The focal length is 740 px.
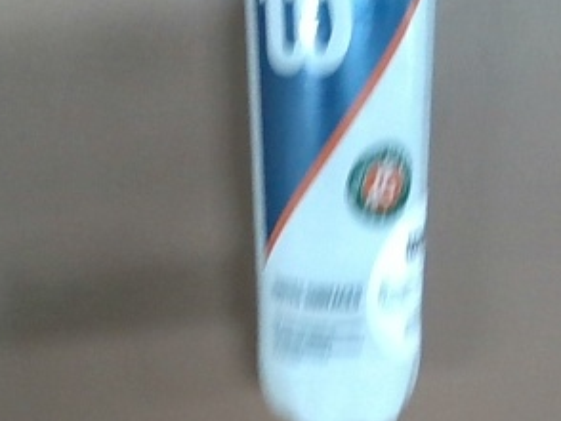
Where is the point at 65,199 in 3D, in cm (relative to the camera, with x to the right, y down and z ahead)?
(-10.4, -0.5, 35.6)

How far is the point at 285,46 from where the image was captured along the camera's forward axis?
11.03 inches

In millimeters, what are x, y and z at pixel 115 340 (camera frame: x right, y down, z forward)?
(-86, 68, 377)

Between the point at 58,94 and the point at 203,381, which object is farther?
the point at 203,381

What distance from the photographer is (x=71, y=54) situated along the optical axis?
33.8 cm

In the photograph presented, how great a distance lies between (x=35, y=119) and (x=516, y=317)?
25.5cm

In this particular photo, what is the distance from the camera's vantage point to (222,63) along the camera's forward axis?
34.1 centimetres

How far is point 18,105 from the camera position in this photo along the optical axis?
0.343m

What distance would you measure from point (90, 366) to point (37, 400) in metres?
0.038

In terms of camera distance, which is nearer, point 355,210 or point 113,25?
point 355,210

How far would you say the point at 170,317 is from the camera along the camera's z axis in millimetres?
374

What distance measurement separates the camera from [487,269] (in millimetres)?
371

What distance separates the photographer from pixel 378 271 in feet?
0.977

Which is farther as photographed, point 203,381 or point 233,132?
point 203,381

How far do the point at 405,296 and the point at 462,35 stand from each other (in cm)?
12.0

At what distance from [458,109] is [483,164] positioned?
29 millimetres

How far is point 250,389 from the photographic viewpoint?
38.7 centimetres

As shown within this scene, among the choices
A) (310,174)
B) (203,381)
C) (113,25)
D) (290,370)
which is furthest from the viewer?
(203,381)

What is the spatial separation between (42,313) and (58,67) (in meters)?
0.124

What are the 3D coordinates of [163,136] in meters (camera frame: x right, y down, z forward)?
(-0.055, -0.034, 0.349)

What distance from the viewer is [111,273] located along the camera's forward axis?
367 millimetres

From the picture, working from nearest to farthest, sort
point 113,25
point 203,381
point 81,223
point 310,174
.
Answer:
point 310,174 → point 113,25 → point 81,223 → point 203,381

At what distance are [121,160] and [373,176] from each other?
0.423 ft
